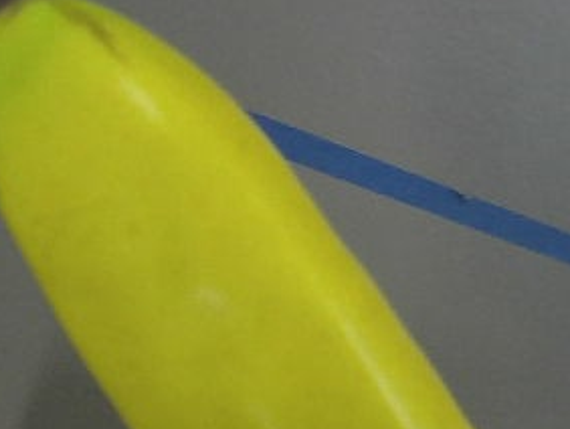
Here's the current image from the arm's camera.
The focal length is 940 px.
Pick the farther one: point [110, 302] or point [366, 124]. Point [366, 124].
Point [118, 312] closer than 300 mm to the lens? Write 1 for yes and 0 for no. 1
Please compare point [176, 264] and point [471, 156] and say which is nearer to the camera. Point [176, 264].
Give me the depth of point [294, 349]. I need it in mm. 115 mm.
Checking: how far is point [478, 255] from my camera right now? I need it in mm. 294 mm.
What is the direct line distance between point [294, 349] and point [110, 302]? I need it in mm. 23 mm.
